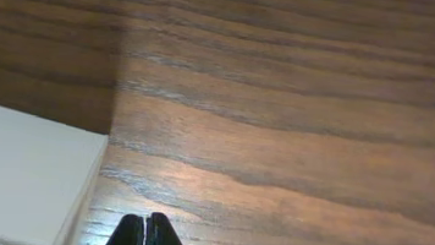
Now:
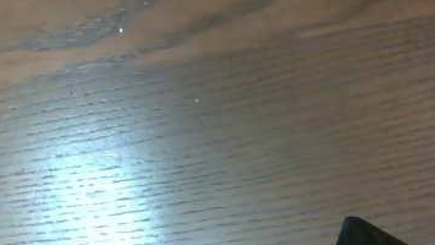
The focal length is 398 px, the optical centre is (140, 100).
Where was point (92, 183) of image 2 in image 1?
out of view
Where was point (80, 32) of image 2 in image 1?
out of view
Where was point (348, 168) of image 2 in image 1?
out of view
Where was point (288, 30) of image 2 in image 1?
out of view
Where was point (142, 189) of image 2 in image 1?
out of view
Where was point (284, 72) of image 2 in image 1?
out of view
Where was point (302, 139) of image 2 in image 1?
out of view
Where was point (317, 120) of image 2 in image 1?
out of view
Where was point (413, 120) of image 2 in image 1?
out of view
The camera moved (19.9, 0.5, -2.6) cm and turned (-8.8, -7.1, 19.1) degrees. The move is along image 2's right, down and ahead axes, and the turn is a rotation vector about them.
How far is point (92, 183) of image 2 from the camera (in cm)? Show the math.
Match in image 1: out of view, so can't triangulate
Depth by eye ≈ 20.5 cm
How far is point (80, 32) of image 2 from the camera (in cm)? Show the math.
Match in image 1: out of view, so can't triangulate
Depth by eye ≈ 18.5 cm
